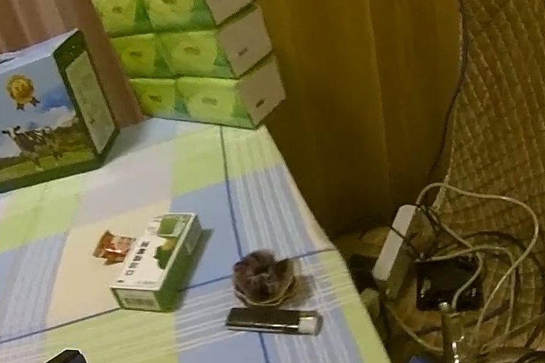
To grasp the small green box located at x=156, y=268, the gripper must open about 6.8 cm.
